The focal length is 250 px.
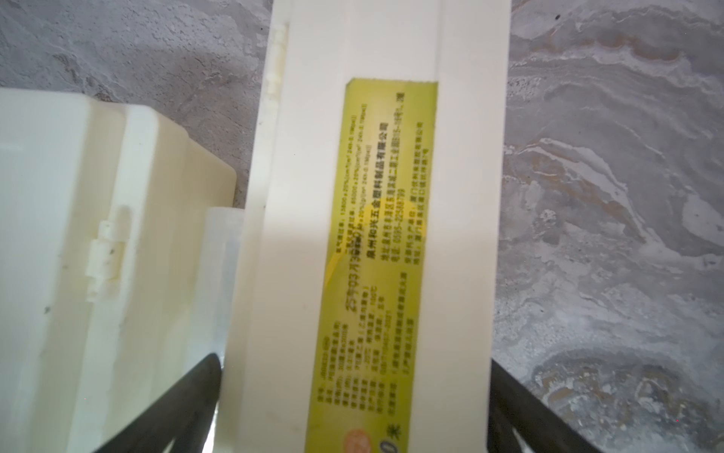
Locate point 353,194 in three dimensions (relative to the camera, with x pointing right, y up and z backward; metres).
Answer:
(0.002, 0.008, -0.081)

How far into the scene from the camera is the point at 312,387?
0.08 m

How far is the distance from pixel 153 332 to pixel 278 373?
68 millimetres

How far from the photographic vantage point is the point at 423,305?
0.08 metres

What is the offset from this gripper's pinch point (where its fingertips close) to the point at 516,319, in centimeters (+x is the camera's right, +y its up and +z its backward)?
(10.5, -0.5, -6.2)

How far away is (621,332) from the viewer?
0.15 m

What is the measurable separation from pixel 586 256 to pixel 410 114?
158 mm

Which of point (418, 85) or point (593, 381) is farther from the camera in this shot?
point (593, 381)

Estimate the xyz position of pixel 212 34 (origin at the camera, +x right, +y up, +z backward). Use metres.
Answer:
(-0.105, 0.138, -0.198)

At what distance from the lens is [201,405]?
8.1 cm

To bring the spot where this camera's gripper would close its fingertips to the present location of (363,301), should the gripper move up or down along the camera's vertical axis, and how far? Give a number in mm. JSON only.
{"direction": "up", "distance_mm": 28}

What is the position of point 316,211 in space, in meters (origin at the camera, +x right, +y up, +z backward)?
(-0.010, 0.003, -0.081)

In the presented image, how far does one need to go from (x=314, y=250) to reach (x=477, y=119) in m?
0.06

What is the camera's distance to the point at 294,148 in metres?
0.08

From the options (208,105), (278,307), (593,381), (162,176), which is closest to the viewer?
(278,307)

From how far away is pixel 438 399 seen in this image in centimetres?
7.4

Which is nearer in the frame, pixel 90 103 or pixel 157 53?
pixel 90 103

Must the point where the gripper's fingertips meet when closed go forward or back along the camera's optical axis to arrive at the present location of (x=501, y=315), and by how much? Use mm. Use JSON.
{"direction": "forward", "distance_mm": 63}

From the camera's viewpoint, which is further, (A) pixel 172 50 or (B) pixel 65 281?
(A) pixel 172 50

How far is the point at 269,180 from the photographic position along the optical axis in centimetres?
8.4

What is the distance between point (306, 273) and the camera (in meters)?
0.08

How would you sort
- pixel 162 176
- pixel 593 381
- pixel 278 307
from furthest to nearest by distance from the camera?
pixel 593 381, pixel 162 176, pixel 278 307

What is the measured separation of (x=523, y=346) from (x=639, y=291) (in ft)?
0.25

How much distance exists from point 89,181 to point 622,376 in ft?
0.93

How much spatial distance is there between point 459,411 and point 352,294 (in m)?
0.04

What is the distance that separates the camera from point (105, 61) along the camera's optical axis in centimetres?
20.4

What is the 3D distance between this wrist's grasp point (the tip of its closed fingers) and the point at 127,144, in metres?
0.12
